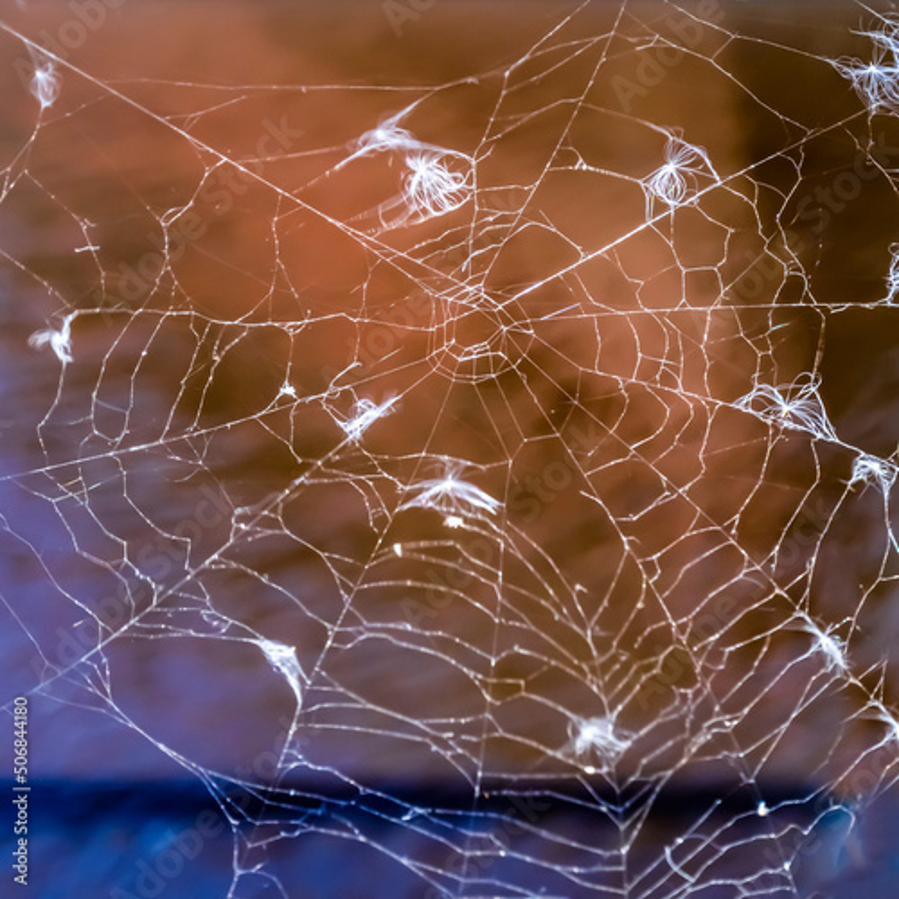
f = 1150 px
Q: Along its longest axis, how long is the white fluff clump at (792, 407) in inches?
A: 0.7 inches
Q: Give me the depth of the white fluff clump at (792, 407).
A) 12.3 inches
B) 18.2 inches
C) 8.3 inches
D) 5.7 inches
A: C
